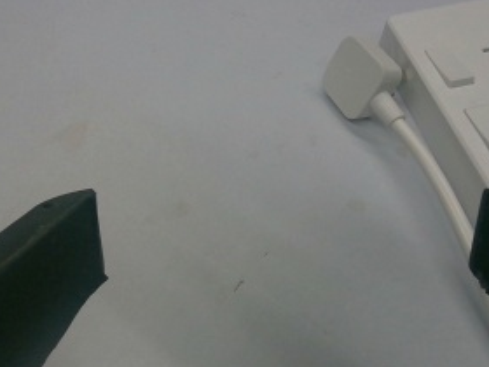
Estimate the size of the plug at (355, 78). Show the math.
Real size ≈ 3.6 cm
Edge pixels: (334, 100), (383, 51)
Size in the image = √((383 − 334)² + (100 − 51)²) = 69 px
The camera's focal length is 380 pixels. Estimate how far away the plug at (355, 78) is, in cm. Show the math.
Distance from the camera = focal length × real size / size in the image = 380 × 3.6 / 69 = 19.8 cm
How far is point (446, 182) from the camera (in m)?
0.170
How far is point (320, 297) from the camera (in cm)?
16.7
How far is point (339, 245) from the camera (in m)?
0.179
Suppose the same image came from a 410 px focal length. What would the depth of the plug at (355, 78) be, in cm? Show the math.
Distance from the camera = focal length × real size / size in the image = 410 × 3.6 / 69 = 21.4 cm
